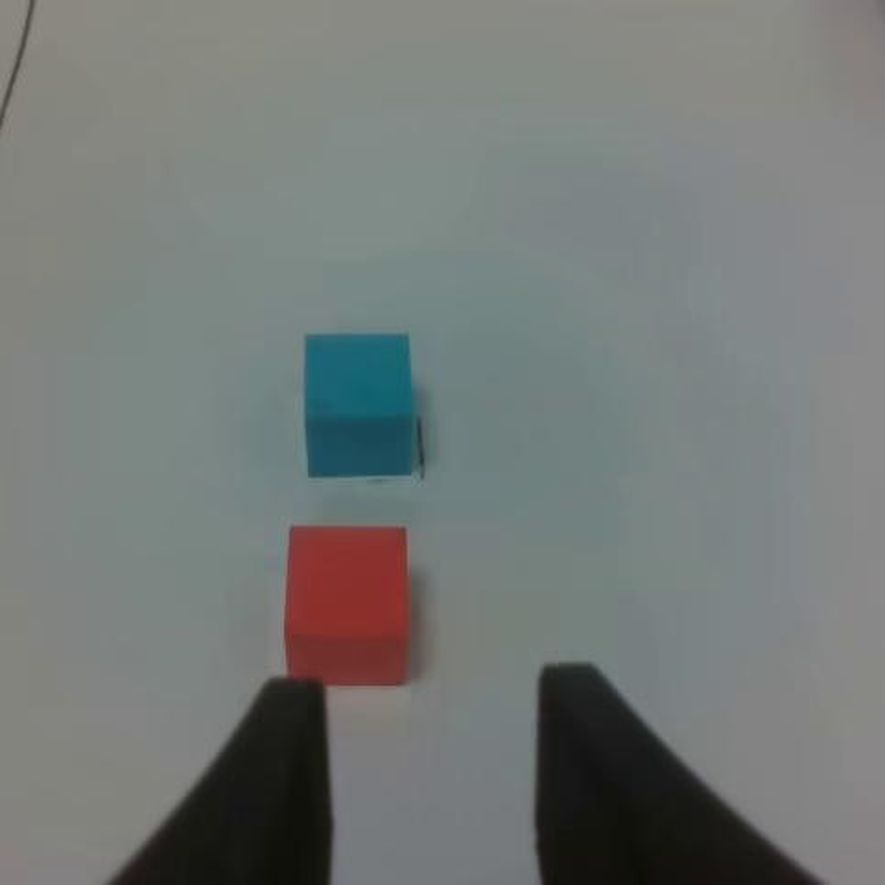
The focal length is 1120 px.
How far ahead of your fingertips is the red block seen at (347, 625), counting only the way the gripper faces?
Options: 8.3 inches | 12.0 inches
8.3 inches
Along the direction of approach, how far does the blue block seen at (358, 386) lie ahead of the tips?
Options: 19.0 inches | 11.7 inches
11.7 inches
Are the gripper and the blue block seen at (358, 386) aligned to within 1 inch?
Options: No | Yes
No
